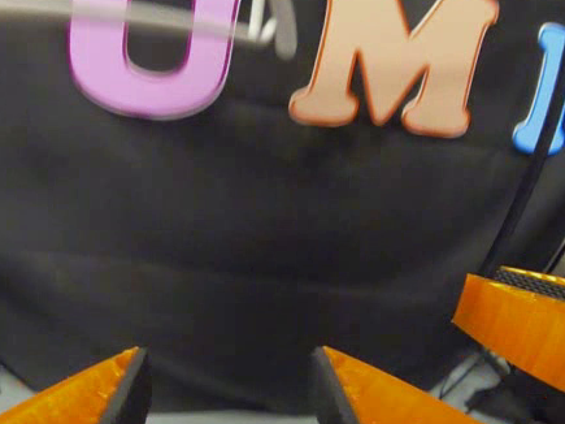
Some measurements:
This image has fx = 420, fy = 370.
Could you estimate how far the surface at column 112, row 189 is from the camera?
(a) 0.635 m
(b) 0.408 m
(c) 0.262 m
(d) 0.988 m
a
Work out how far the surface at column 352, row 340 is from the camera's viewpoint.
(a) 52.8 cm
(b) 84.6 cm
b
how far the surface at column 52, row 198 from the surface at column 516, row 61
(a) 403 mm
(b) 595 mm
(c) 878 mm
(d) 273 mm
c
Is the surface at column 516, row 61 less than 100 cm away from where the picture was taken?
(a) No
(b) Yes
b
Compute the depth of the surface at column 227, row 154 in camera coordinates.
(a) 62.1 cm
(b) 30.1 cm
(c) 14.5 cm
a
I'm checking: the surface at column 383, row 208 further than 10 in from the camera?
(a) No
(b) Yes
b
